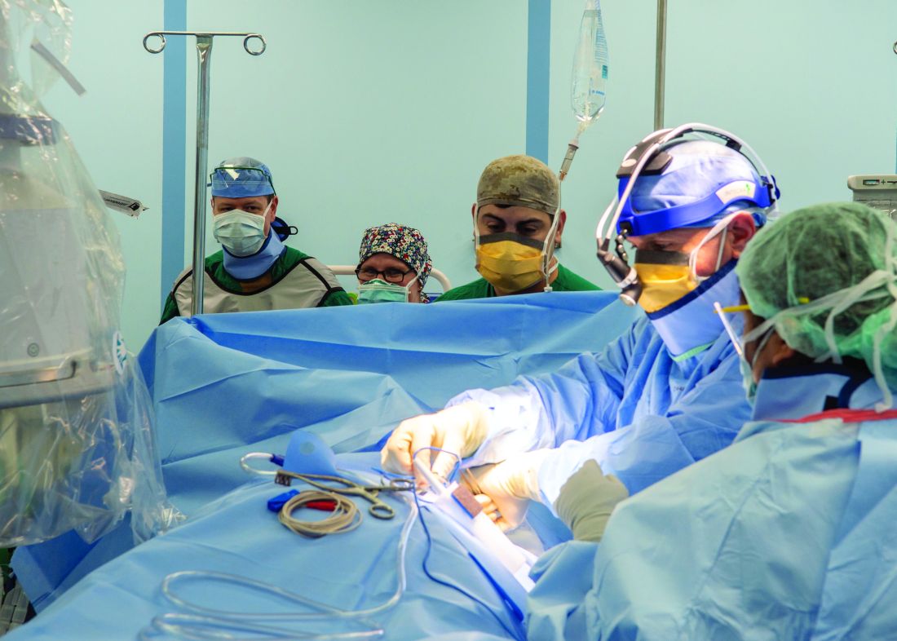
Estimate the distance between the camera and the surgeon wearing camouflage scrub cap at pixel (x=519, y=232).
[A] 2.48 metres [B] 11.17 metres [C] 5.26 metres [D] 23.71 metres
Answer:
[A] 2.48 metres
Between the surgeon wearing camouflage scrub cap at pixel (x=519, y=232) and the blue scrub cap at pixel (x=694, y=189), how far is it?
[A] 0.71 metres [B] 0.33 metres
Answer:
[A] 0.71 metres
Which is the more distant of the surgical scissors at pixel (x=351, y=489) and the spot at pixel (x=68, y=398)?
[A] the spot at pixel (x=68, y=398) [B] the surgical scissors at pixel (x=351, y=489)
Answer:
[B] the surgical scissors at pixel (x=351, y=489)
